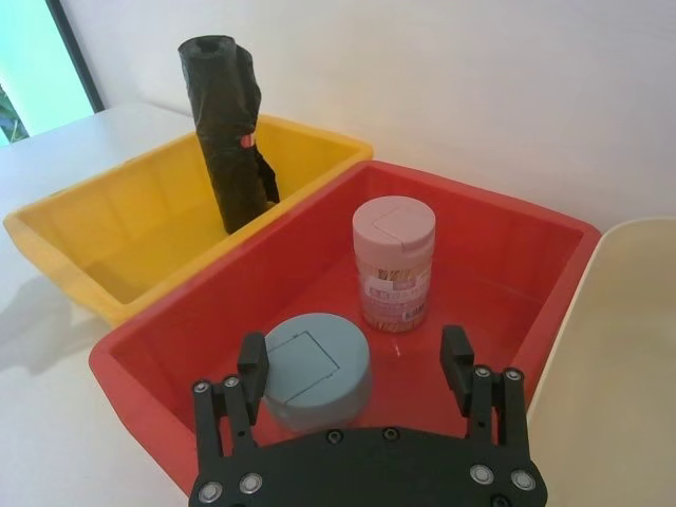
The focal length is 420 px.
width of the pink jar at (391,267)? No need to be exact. 2 in.
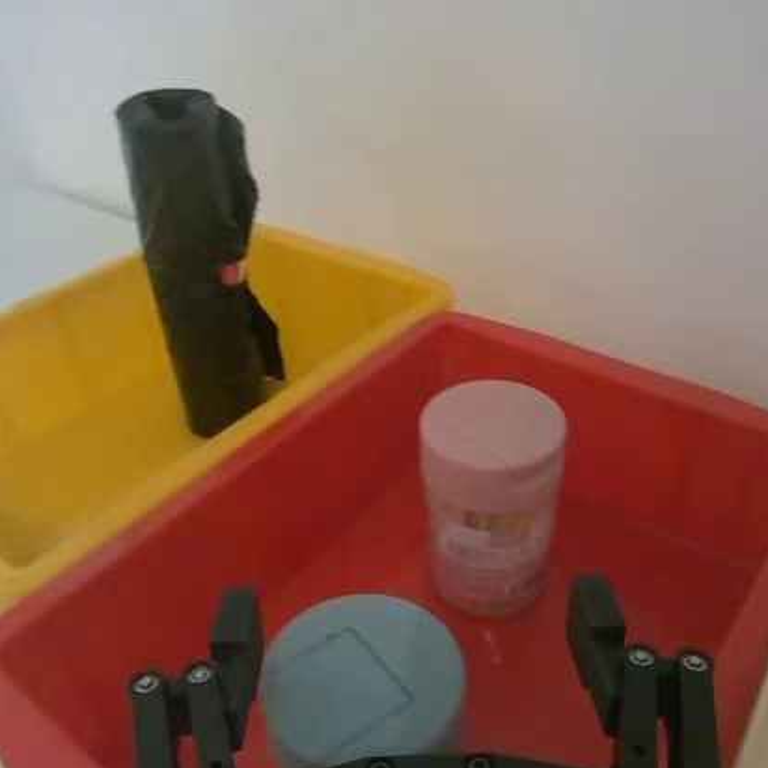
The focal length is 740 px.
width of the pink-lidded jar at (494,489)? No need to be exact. 2 in.
